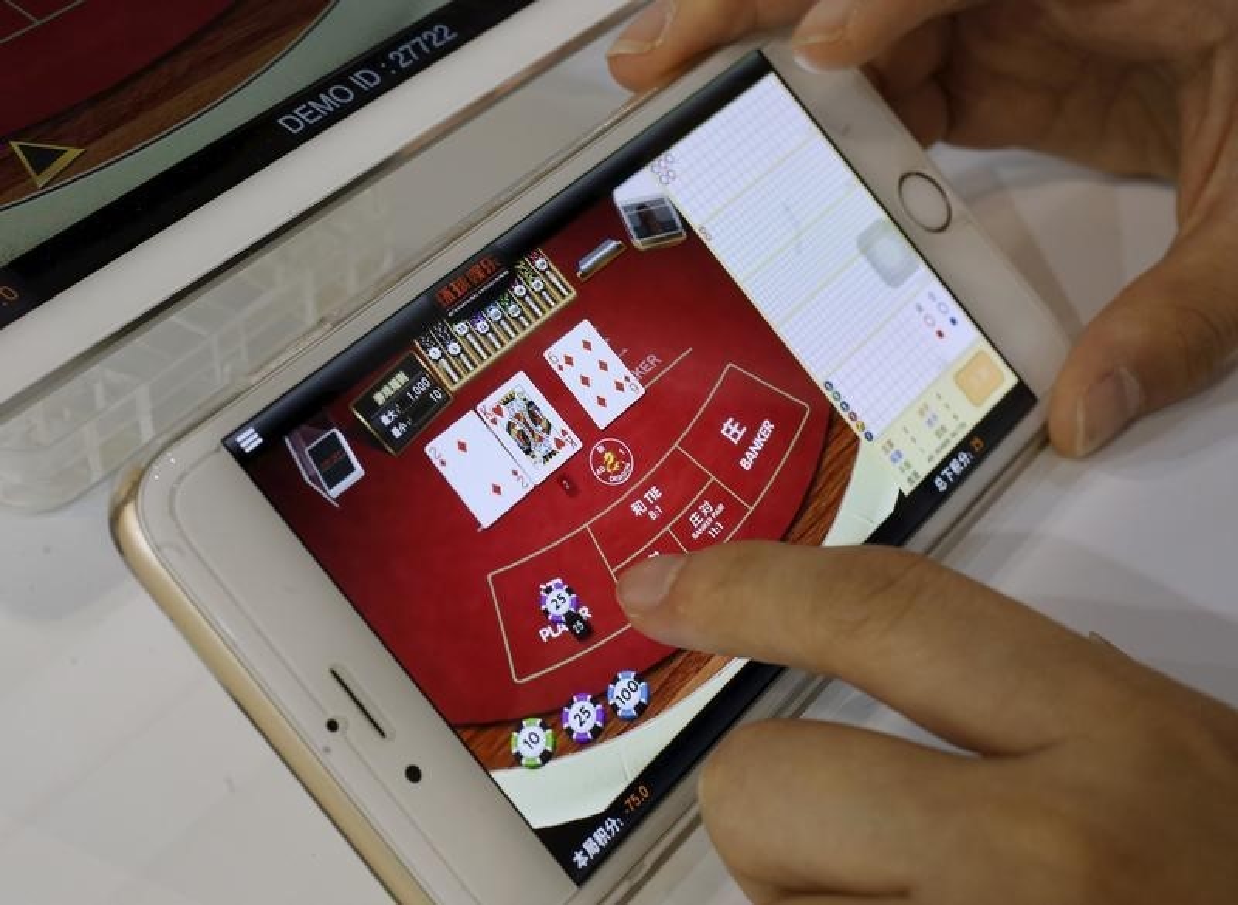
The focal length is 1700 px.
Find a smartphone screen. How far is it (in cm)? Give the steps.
Location: (627, 444)
Endpoints: (404, 667), (875, 203)
Apparent span = √((875 - 404)² + (667 - 203)²) = 661 px
True span ≈ 9.8 cm
Distance = focal length · true span / apparent span = 1700 · 9.8 / 661 = 25.2 cm
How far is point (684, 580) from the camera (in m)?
0.220
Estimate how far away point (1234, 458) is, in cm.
28.4
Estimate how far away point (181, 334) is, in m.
0.270
